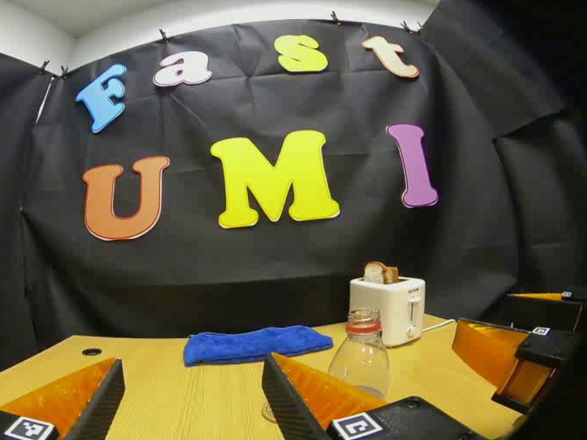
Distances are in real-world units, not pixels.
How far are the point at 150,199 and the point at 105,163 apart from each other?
0.253 meters

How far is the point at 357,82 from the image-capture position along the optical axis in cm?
95.9

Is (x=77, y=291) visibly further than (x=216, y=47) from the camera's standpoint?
No

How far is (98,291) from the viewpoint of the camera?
0.634 meters

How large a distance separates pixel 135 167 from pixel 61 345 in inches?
26.36

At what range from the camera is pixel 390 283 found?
2.104 feet

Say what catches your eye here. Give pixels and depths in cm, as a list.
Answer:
- table (199, 380): 41.6 cm

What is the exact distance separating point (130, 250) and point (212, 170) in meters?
0.363

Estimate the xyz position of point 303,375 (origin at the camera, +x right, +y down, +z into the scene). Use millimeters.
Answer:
(11, 82, 116)

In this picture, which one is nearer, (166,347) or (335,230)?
(166,347)

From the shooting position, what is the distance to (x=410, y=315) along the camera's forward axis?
0.550 meters

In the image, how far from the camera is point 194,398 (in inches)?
13.46

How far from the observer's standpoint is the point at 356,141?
864mm

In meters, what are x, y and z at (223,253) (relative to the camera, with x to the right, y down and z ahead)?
(-0.185, 0.102, 0.721)

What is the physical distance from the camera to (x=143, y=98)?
0.845 m

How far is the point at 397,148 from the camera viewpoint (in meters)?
0.874

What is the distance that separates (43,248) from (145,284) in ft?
1.368
